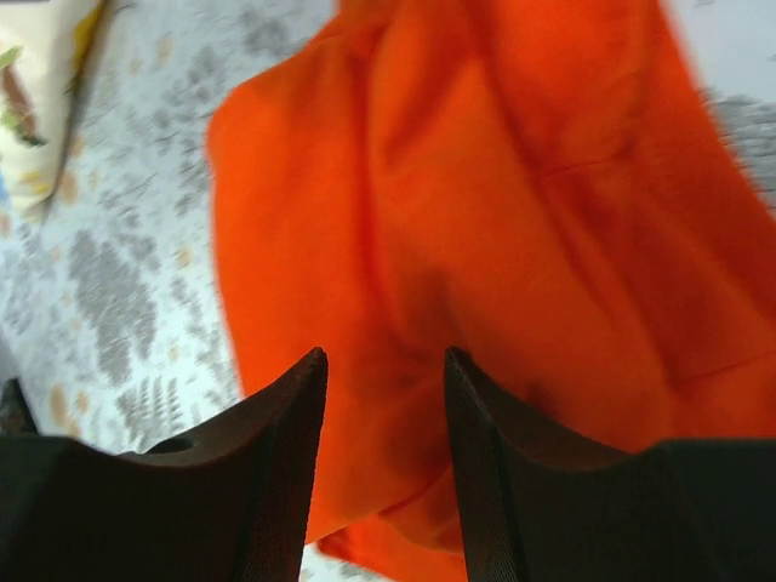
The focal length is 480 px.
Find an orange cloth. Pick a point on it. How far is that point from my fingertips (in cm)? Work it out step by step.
Where the fingertips would meet: at (384, 357), depth ≈ 14.9 cm
Orange cloth: at (500, 178), depth ≈ 15.1 cm
Forward = object depth - fingertip depth = 15.1 - 14.9 = 0.2 cm
Right of the fingertips ≈ 3.7 cm
Down from the fingertips ≈ -5.6 cm
Distance = √(forward² + right² + down²) = √(0.2² + 3.7² + (-5.6)²) = 6.7 cm
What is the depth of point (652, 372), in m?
0.130
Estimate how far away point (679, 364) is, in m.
0.132
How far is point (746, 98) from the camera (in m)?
0.139
